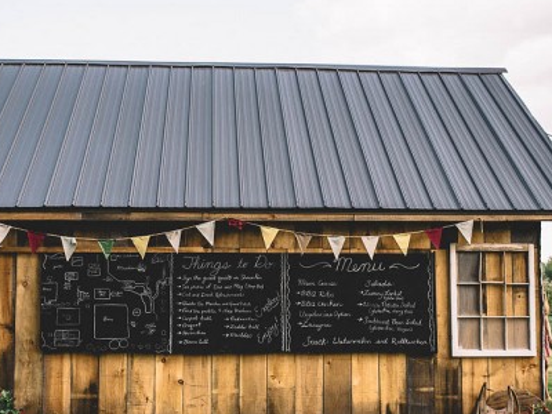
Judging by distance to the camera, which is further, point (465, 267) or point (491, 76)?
point (491, 76)

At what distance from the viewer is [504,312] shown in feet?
29.0

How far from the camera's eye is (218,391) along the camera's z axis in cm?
840

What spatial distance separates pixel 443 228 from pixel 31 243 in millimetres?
4944

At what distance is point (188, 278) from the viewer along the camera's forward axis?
334 inches

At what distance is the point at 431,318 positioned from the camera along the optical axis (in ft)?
28.5

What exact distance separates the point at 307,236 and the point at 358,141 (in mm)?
1911

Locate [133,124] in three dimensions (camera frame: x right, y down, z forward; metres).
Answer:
(-1.99, -1.14, 9.71)

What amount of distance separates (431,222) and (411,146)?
53.7 inches

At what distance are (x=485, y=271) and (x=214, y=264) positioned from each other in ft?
11.1

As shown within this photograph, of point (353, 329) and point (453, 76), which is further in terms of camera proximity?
point (453, 76)

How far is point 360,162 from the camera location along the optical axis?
927 cm

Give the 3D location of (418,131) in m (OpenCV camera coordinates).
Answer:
(2.02, -1.06, 10.10)

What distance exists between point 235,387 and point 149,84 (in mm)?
4918

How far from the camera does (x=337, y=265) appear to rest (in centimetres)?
871

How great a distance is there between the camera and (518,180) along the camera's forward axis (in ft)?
30.2

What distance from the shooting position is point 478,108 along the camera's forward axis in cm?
1081

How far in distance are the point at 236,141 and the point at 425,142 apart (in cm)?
262

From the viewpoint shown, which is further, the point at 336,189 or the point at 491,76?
the point at 491,76

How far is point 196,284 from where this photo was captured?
848 cm

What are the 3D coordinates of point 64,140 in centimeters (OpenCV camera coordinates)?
(-282, -89, 925)
